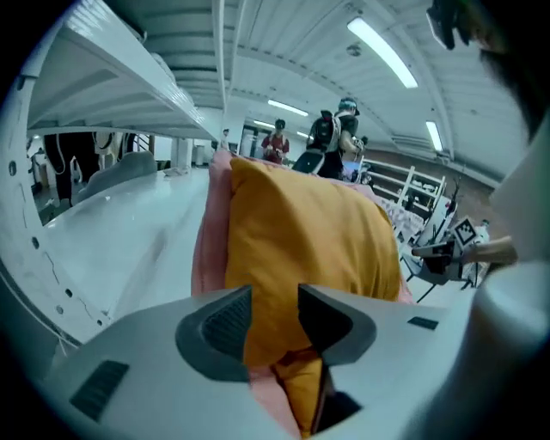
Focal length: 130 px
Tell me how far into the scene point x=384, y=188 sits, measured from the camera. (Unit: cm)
About 352.2 centimeters.
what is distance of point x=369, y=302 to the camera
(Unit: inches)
About 2.6 inches.
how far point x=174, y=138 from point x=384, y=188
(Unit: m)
About 5.440 meters.
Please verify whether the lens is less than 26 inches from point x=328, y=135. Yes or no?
No.
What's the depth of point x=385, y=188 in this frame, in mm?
About 3509 millimeters.
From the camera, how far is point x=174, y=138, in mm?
About 1256 millimeters.
